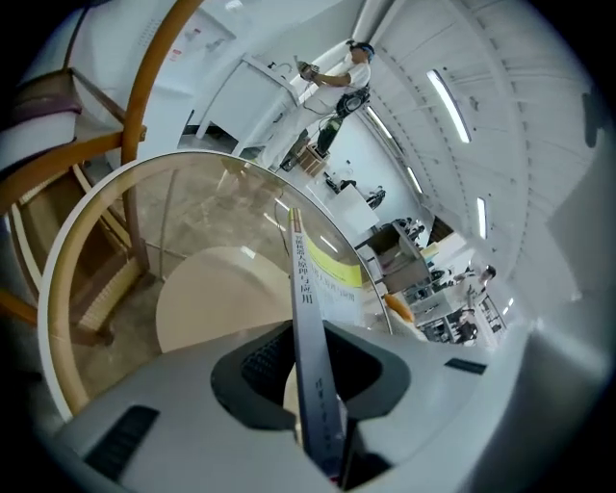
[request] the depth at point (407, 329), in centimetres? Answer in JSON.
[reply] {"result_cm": 110.9}
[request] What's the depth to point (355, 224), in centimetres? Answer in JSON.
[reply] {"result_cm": 330.9}
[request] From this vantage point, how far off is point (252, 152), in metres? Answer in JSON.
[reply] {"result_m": 1.439}
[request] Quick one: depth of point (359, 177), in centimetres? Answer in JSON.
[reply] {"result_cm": 511.8}
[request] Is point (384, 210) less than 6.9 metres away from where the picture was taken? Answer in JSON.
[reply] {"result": true}
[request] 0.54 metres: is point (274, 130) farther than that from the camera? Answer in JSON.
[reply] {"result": true}
